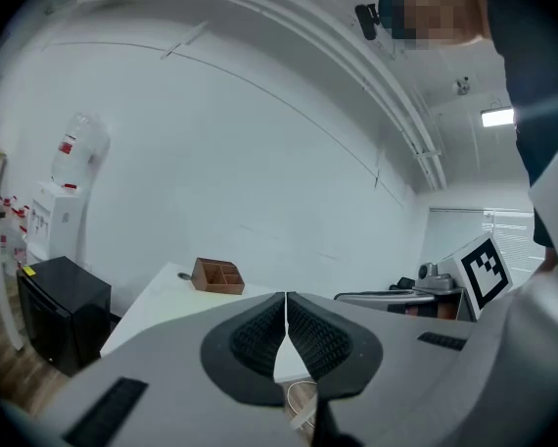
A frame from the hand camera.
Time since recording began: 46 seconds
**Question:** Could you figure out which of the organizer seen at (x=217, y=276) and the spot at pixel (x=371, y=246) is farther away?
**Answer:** the spot at pixel (x=371, y=246)

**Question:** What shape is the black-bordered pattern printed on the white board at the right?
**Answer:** The black-bordered pattern is square.

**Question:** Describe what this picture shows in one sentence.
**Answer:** A gripper with two dark, ridged fingers points into a white-walled room with a brown compartment box on a white surface, a water cooler and a small black cabinet or fridge on the left, and a black-and-white marker board and part of a person on the right.

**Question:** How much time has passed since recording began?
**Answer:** 46 seconds have passed since recording began.

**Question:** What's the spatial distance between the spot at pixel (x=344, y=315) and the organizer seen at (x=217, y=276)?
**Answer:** around 67.6 centimeters

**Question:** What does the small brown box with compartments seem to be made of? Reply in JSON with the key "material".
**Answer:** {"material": "wood"}

